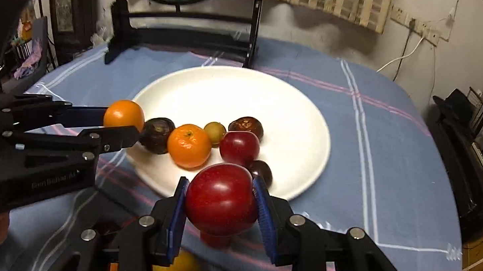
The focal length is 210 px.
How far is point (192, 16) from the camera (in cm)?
37.9
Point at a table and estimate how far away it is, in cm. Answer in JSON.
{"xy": [375, 179], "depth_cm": 20.5}
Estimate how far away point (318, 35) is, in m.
0.85
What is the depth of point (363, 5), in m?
0.59
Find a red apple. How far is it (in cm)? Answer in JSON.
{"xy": [221, 199], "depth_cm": 9.2}
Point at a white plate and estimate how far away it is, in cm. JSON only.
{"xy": [292, 100], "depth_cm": 29.3}
